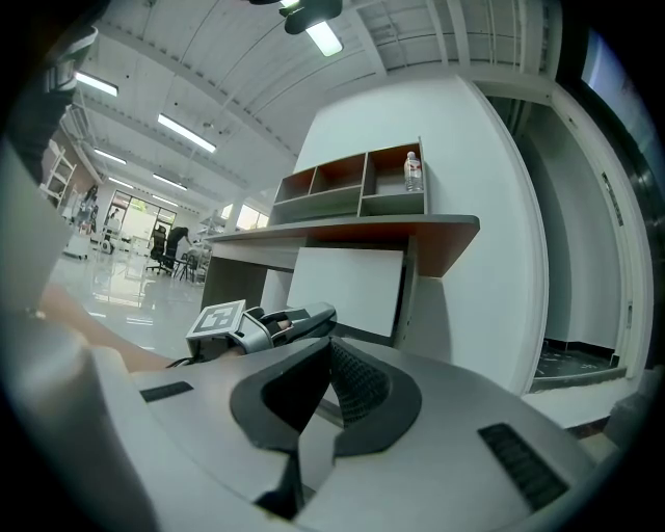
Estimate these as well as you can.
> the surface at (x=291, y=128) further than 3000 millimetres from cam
No.
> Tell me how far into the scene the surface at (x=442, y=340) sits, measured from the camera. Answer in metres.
~0.477 metres.
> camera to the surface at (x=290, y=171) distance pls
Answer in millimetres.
~3010 millimetres.
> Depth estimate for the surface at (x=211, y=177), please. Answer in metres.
~3.312 metres.
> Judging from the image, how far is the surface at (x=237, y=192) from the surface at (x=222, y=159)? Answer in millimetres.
~1310 millimetres.
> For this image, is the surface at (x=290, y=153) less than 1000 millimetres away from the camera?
No.
